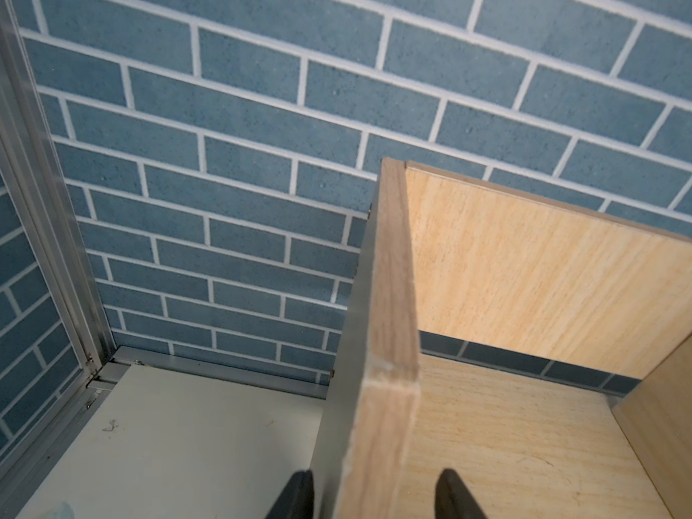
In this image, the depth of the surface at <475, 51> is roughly 27.6cm.
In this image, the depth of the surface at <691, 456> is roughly 16.0cm.
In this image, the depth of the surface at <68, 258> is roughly 42.6cm.
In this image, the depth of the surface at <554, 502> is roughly 15.9cm.
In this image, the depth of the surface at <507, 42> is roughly 26.9cm.
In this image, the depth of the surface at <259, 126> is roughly 33.5cm.
